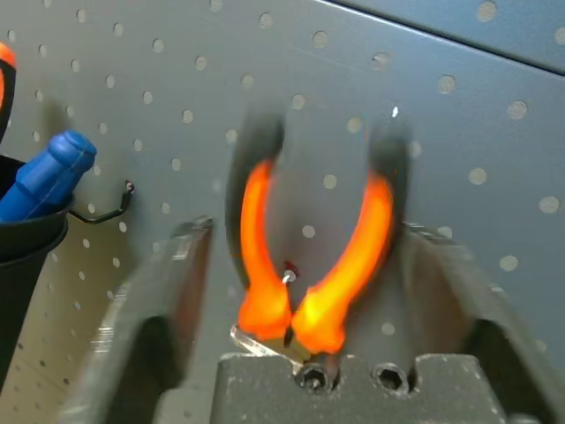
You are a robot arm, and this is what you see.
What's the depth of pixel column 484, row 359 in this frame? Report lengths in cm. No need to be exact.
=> About 8 centimeters
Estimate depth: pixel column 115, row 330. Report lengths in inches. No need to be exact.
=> About 3 inches
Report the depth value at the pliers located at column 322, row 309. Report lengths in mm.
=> About 135 millimeters
